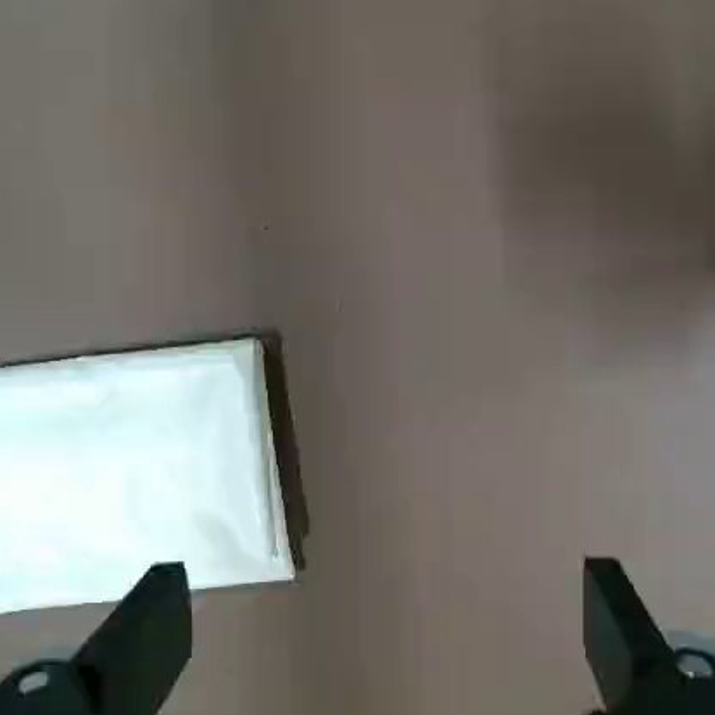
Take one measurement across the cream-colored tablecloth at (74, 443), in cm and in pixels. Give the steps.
Actual size ≈ 24.4 cm
Edges: (64, 358), (94, 601)
Size in pixels = √((94 - 64)² + (601 - 358)²) = 245 px
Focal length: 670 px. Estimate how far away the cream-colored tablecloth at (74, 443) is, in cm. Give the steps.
Distance = focal length × actual size / size in pixels = 670 × 24.4 / 245 = 66.7 cm
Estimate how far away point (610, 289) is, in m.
0.628
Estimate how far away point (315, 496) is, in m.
0.650
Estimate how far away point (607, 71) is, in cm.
60.6
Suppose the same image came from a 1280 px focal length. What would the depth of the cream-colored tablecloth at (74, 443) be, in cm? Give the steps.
Distance = focal length × actual size / size in pixels = 1280 × 24.4 / 245 = 127.5 cm
